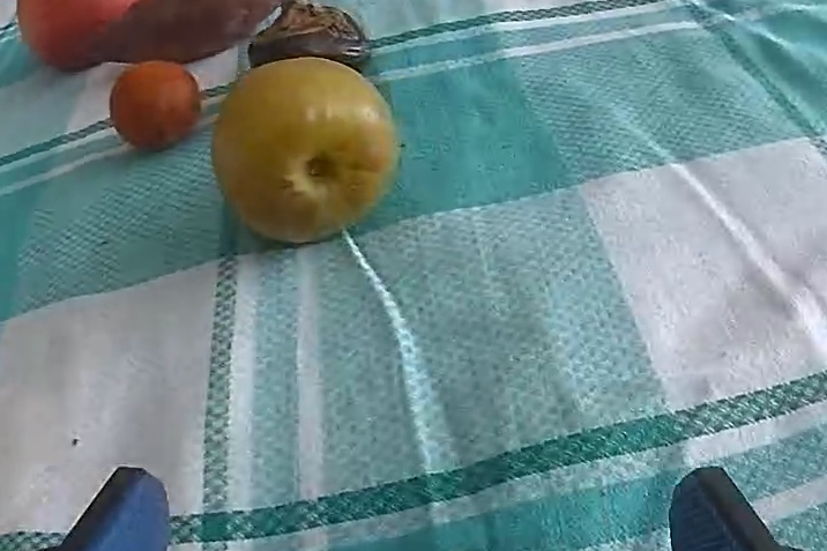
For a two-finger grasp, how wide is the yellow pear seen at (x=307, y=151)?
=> 5 centimeters
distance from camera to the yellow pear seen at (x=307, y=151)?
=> 17 centimeters
